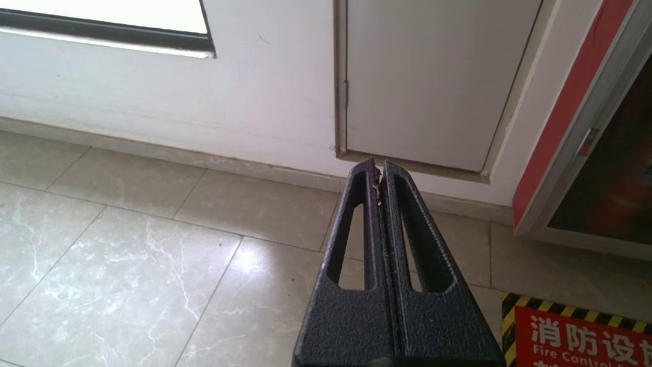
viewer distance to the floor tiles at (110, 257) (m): 1.41
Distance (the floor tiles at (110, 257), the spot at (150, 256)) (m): 0.14
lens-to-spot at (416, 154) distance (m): 1.39
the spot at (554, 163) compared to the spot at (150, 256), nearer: spot at (554, 163)
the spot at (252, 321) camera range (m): 1.23
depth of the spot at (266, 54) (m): 1.23
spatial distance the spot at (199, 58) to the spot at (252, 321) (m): 0.87
